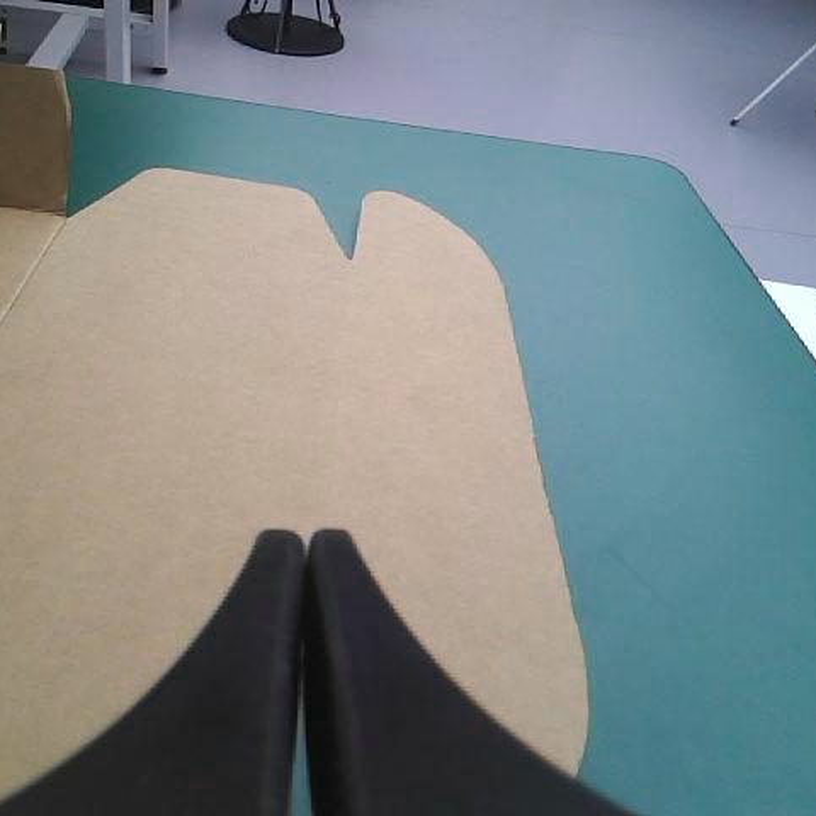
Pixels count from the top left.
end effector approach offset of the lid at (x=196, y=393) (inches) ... 11
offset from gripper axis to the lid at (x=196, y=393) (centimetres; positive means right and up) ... -5, -9
